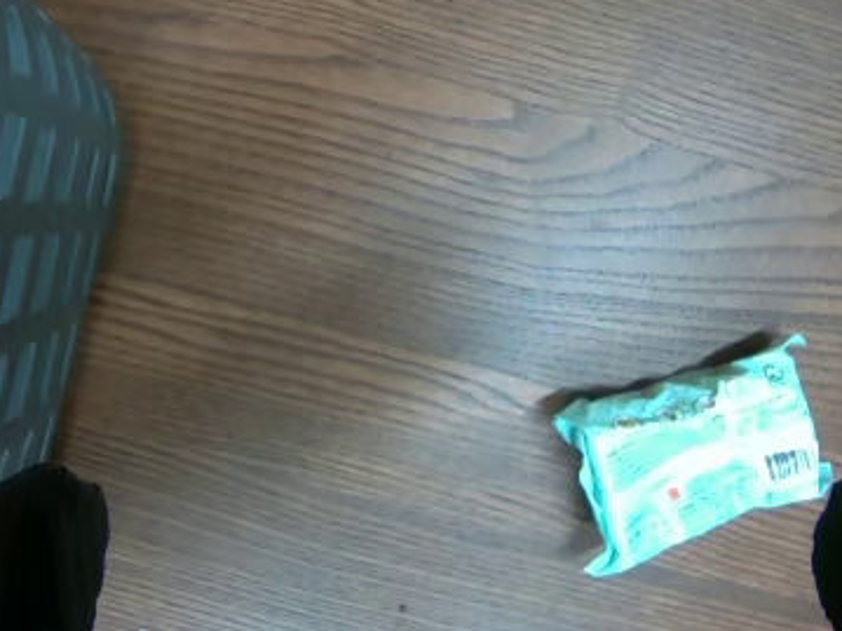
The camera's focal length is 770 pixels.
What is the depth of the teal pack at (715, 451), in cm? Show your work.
Actual size ≈ 10.7 cm
Endpoints: (587, 490), (812, 422)
Apparent size = √((812 − 587)² + (490 − 422)²) = 235 px
Distance from the camera = focal length × actual size ÷ apparent size = 770 × 10.7 ÷ 235 = 35.1 cm
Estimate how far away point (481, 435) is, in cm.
35.3
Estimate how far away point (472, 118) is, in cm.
35.3
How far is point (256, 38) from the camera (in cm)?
34.7
